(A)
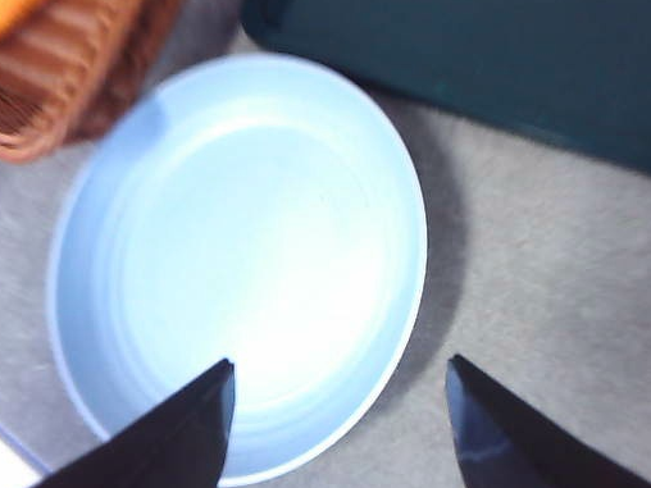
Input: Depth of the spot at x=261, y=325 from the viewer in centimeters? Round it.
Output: Approximately 28 cm
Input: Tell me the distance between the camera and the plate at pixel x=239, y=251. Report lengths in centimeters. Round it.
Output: Approximately 29 cm
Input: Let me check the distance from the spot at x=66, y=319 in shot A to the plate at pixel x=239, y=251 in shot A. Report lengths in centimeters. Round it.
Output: Approximately 9 cm
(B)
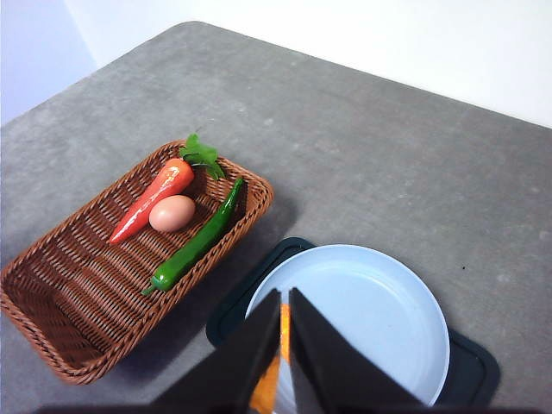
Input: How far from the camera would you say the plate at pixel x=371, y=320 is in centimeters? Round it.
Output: Approximately 41 cm
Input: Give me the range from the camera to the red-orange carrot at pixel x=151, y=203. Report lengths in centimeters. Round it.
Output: Approximately 50 cm
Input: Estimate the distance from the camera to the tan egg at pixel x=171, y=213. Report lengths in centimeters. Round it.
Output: Approximately 49 cm
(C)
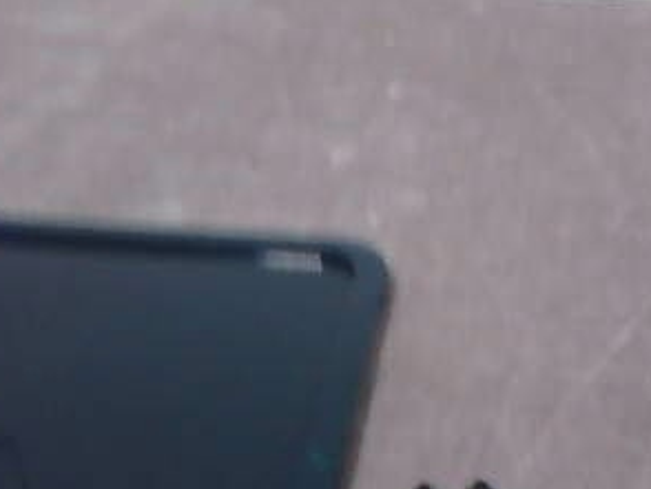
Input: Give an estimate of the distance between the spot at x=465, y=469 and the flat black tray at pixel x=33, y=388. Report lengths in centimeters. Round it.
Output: Approximately 14 cm
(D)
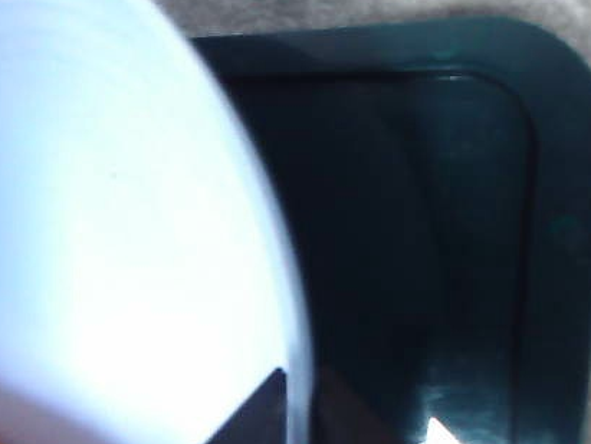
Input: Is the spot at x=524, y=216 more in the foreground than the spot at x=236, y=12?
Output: Yep
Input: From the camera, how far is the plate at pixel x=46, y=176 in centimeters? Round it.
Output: Approximately 16 cm
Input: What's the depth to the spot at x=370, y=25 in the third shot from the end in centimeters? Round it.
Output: Approximately 65 cm
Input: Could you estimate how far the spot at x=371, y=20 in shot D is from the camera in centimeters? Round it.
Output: Approximately 14 cm
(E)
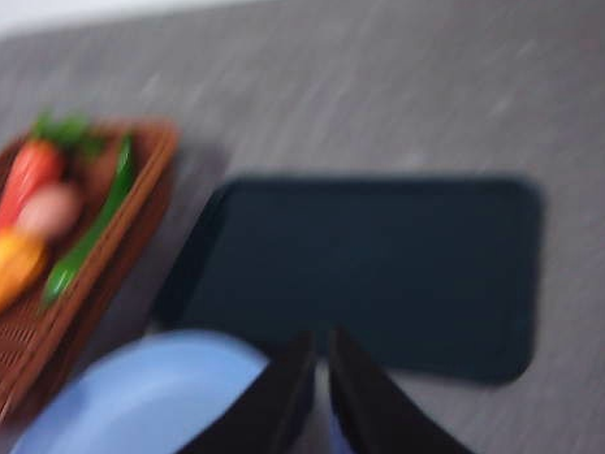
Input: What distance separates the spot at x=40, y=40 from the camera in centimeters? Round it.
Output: Approximately 90 cm
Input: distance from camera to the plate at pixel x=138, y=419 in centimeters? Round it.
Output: Approximately 40 cm
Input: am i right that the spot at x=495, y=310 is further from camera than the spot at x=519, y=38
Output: Nope
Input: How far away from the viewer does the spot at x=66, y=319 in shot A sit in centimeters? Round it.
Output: Approximately 29 cm
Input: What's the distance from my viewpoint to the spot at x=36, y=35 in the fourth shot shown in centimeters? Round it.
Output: Approximately 15 cm
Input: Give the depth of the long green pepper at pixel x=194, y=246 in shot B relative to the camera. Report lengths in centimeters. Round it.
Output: Approximately 46 cm
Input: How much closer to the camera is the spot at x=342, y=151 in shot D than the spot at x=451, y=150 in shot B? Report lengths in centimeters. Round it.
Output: 42 cm
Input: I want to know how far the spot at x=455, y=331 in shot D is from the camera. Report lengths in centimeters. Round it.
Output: Approximately 14 cm
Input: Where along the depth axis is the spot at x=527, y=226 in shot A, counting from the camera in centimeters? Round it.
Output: Approximately 24 cm
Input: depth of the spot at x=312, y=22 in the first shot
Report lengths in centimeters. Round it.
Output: Approximately 31 cm
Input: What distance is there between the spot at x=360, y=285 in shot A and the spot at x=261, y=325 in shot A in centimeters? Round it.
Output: Approximately 5 cm
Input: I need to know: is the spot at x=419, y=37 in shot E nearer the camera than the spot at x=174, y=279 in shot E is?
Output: Nope
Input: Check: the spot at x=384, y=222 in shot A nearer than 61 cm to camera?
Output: Yep
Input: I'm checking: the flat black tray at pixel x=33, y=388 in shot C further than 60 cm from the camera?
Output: Nope
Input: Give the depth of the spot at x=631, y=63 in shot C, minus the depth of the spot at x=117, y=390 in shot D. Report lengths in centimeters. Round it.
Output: 43 cm
